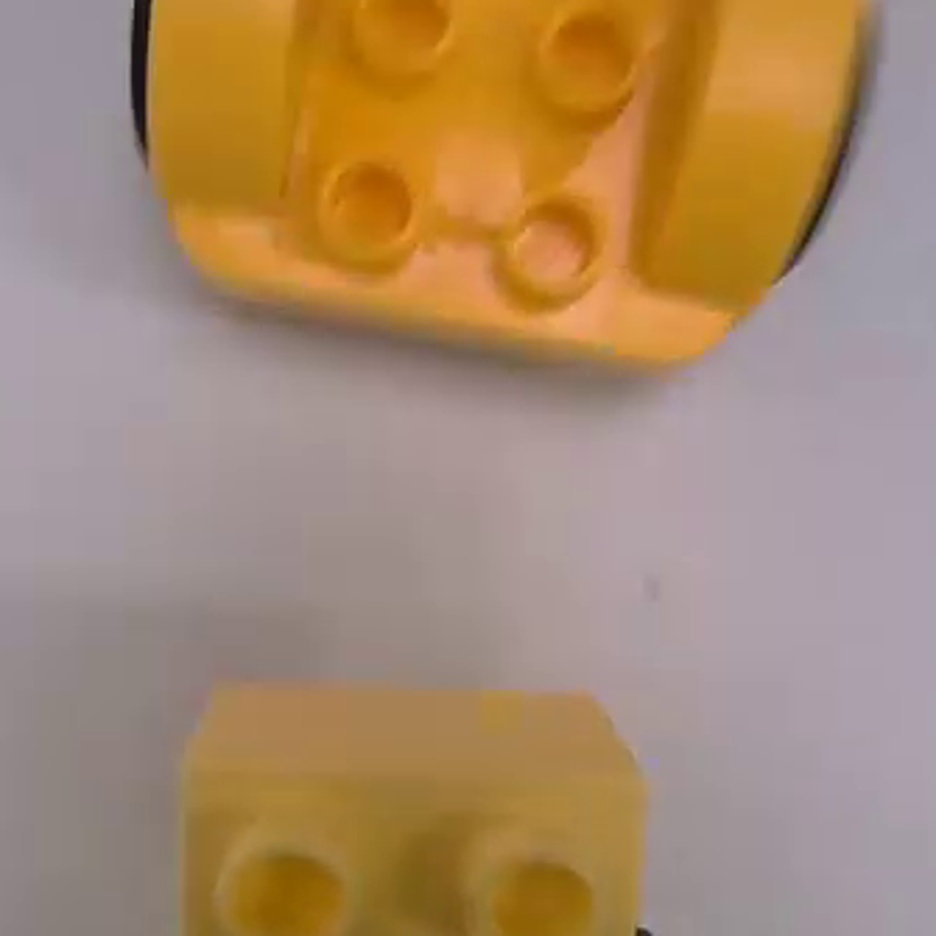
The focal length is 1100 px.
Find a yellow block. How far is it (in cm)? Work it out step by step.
Position in the image: (509, 138)
Opposite edges: (149, 145), (836, 145)
Apparent span = 836 − 149 = 687 px
Physical span ≈ 5.6 cm
Distance = focal length × physical span / apparent span = 1100 × 5.6 / 687 = 9.0 cm
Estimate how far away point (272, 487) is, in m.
0.118
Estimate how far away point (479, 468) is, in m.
0.118
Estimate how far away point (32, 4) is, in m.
0.114
